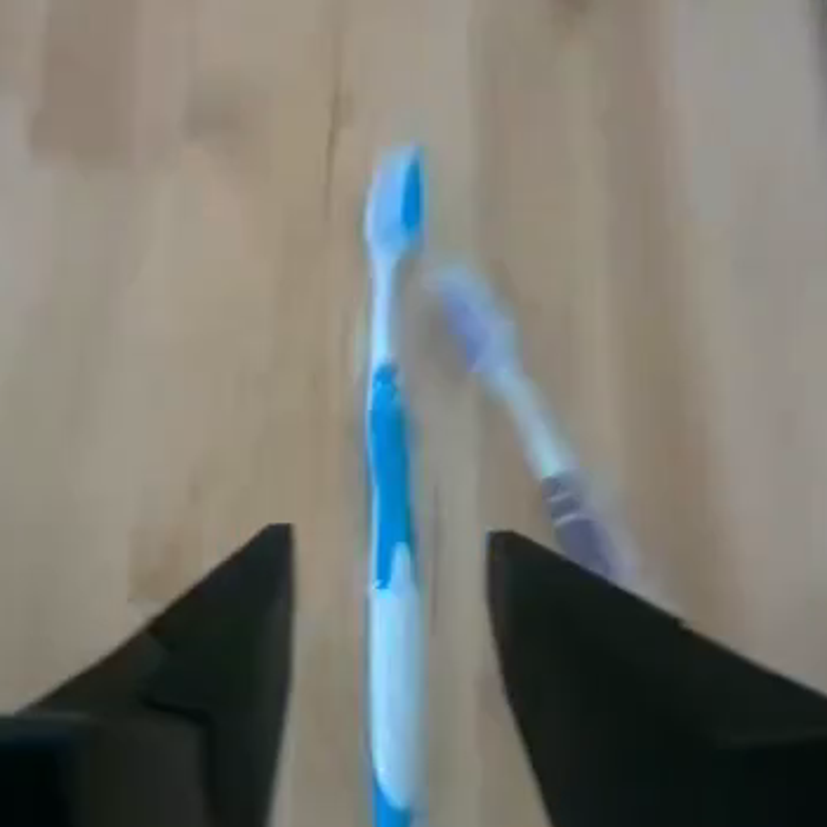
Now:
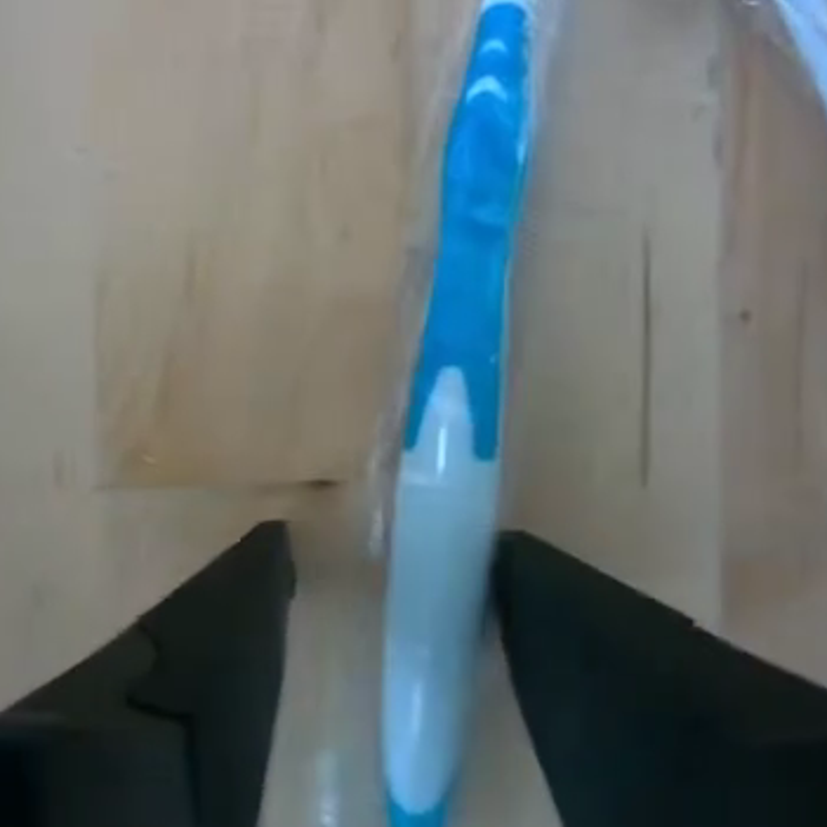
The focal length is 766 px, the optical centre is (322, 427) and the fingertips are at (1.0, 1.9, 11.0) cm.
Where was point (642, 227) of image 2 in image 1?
[434, 488]
